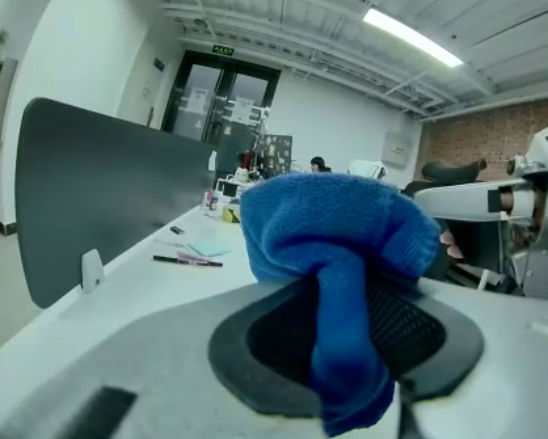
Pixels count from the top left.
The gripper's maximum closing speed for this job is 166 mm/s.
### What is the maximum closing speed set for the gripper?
166 mm/s

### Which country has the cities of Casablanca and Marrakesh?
Casablanca and Marrakesh are both in Morocco.

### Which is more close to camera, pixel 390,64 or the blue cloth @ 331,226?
The blue cloth @ 331,226.

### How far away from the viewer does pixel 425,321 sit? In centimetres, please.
5.7 centimeters.

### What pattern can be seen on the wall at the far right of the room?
It has a reddish-brown brick pattern.

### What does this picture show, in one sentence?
A blue cloth is held up close to the camera above a white table in an office-like room, with a grey divider panel on the left and robotic equipment on the right.

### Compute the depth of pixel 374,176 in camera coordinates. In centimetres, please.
169.9 centimeters.

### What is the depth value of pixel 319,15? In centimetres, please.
157.1 centimeters.

